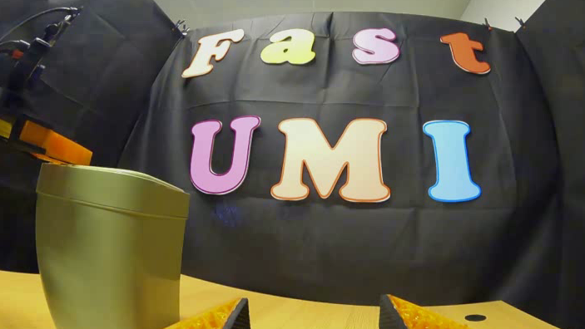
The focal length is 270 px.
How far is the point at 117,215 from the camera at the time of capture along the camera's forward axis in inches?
10.06

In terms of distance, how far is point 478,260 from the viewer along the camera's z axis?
59.6 centimetres

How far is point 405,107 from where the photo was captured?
0.823m

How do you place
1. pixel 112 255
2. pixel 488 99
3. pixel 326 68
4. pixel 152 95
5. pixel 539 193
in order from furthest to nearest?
pixel 152 95, pixel 326 68, pixel 488 99, pixel 539 193, pixel 112 255

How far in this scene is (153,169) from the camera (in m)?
1.071

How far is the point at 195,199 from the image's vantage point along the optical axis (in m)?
0.967

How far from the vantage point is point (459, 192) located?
673mm

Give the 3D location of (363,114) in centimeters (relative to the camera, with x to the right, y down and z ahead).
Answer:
(23.8, -19.8, 86.1)

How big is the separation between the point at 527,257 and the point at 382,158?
25.09 inches

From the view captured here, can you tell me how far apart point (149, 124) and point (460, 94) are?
137.0cm

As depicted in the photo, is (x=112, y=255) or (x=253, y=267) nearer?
(x=112, y=255)

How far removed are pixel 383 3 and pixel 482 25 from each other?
0.847 meters

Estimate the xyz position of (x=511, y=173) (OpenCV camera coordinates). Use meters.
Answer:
(0.700, 0.017, 0.629)

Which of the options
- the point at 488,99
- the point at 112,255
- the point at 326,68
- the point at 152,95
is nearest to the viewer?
the point at 112,255

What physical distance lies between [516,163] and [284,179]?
79.4 cm

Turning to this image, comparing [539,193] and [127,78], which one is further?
[127,78]

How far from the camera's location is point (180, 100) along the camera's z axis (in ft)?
3.816

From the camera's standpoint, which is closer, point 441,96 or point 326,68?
point 441,96

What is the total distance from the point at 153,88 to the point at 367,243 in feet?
4.343

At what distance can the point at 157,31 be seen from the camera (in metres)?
1.202

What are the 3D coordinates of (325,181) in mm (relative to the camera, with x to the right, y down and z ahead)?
(105, 61, 823)

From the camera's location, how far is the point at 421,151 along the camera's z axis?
0.754 metres

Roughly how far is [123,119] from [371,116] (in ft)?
3.753
